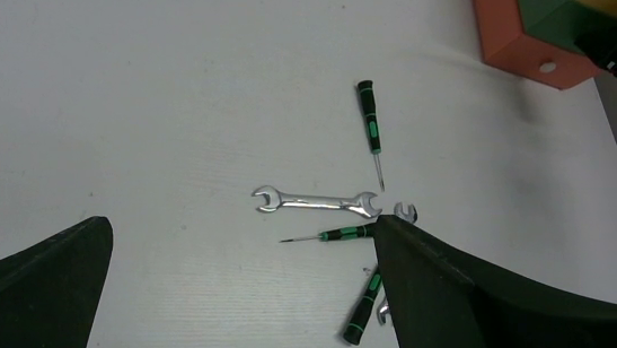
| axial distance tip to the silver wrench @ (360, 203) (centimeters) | 21.1 |
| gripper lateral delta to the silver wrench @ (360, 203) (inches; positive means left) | -4.8 |
